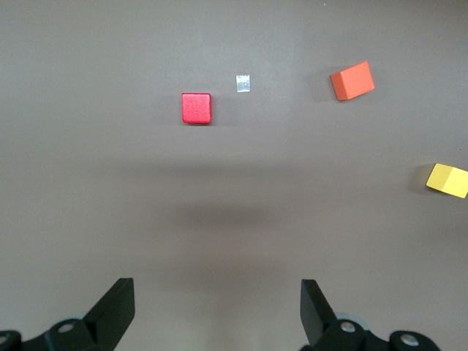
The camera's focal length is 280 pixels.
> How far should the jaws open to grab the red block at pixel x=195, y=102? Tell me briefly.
4.9 centimetres wide.
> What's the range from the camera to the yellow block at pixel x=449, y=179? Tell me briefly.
Estimated at 52.5 centimetres.
